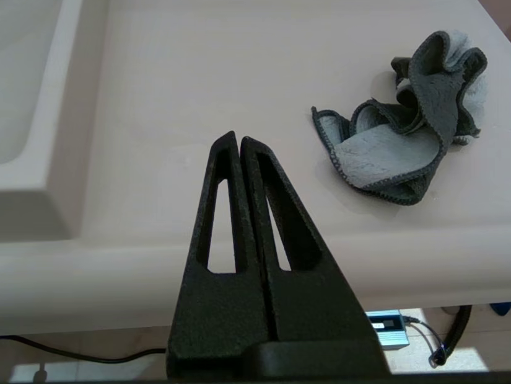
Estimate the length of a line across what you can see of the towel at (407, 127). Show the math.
True size ≈ 12.4 cm
Edge pixels: (338, 171), (484, 81)
Apparent size = √((484 − 338)² + (171 − 81)²) = 172 px
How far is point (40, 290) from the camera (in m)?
0.227
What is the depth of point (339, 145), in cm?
28.1
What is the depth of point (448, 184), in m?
0.284
